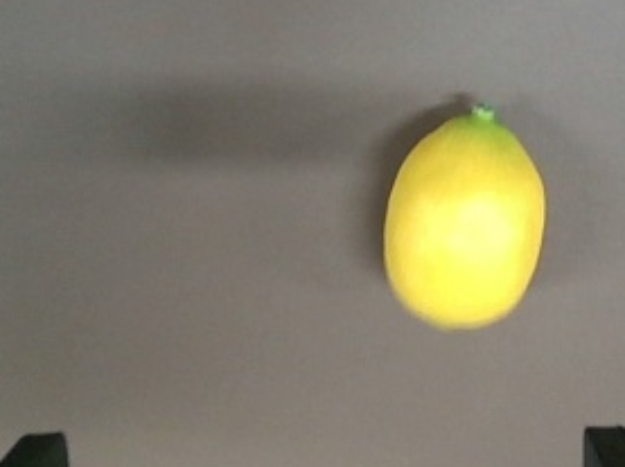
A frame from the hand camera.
Operator: Please work out how wide the lemon is. (in cm) Roughly is fine. Answer in a sentence.
Robot: The breadth of the lemon is about 5 cm.
Operator: From where this photo was taken, how far away is the lemon? (in cm) Roughly is fine. Answer in a sentence.
Robot: The lemon sits 29 cm from the camera.
